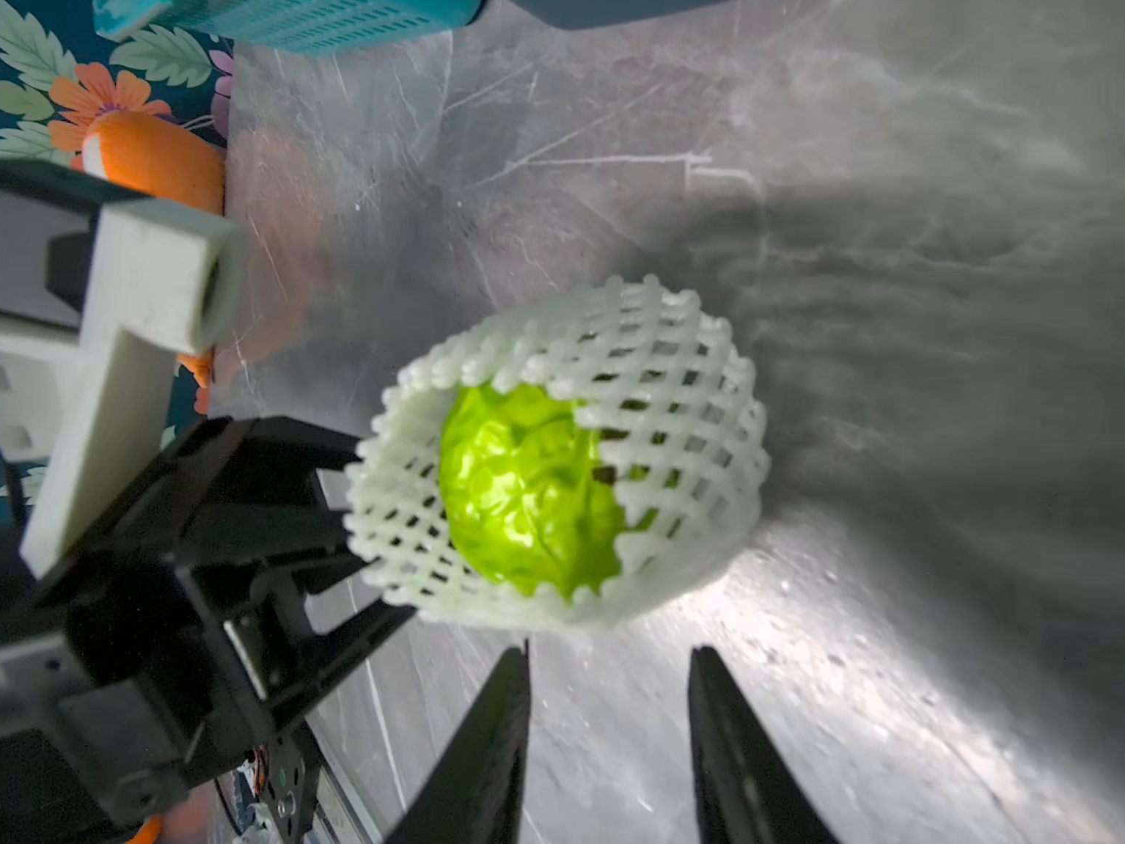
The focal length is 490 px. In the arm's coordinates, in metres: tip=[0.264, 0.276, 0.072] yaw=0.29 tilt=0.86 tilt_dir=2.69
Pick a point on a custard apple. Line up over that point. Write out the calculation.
Custard apple: at (522, 490)
Where the gripper would land: (740, 593)
Error right in the picture ≈ -0.014 m
Error up in the picture ≈ 0.032 m
Picture right, in the arm's axes = (cos(yaw), sin(yaw)) = (cos(0.29), sin(0.29)) = (0.958, 0.286)
Picture up, in the arm's axes = (-sin(yaw), cos(yaw)) = (-0.286, 0.958)
Move = error right × picture right + error up × picture up = -0.014 × (0.958, 0.286) + 0.032 × (-0.286, 0.958) = (-0.023, 0.027) m
New position = tip + move = (0.264, 0.276) + (-0.023, 0.027) = (0.241, 0.303) m
Length of the move = √((-0.023)² + 0.027²) = 0.035 m
Lined up before the move (within 0.02 m)? 0.035 ≥ 0.02, so no
